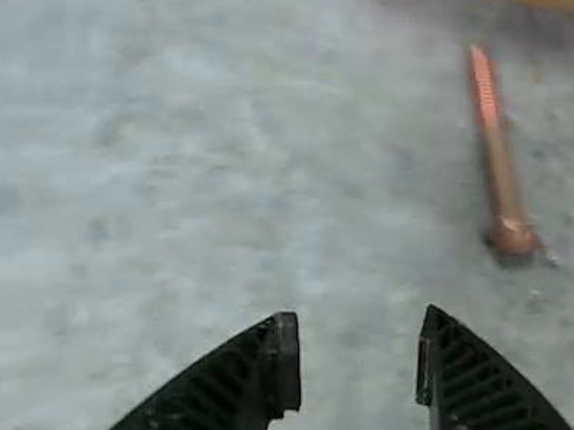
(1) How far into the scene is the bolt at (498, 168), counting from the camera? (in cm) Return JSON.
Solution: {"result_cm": 23.1}
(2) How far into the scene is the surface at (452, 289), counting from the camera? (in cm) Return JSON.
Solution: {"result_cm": 22.9}
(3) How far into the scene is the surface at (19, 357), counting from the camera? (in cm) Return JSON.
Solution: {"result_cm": 21.8}
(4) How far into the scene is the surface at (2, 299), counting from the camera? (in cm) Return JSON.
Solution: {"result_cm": 21.8}
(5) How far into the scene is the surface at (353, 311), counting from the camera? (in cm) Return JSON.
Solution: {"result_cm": 22.6}
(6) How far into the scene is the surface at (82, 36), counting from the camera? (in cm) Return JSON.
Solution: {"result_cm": 22.3}
